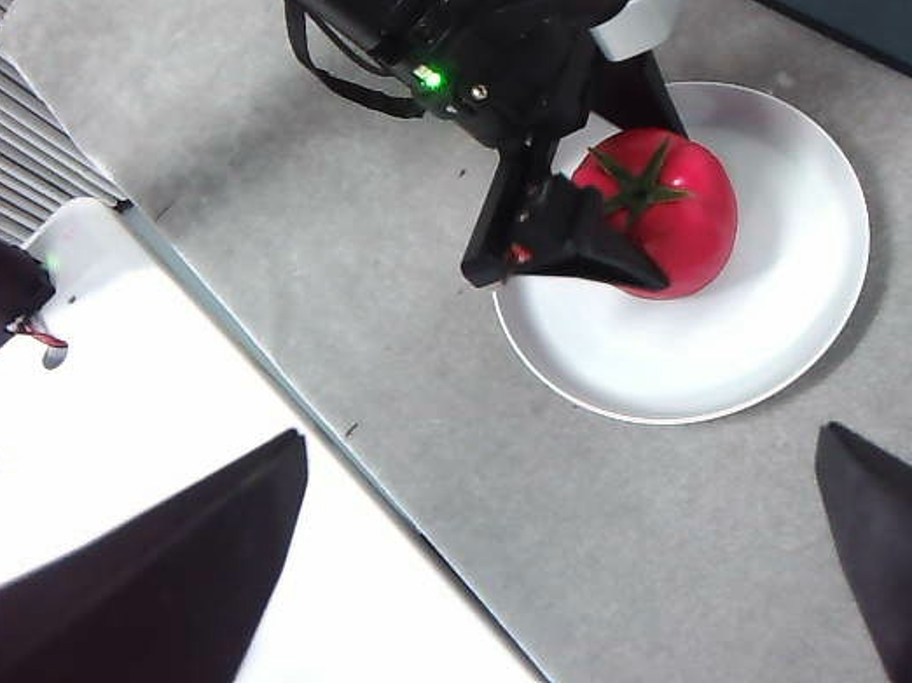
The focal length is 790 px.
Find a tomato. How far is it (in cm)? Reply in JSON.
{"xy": [666, 193], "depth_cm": 33.8}
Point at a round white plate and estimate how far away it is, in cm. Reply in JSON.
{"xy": [706, 355], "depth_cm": 37.0}
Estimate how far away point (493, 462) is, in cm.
38.4
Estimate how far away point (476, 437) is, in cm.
39.2
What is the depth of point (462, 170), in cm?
46.5
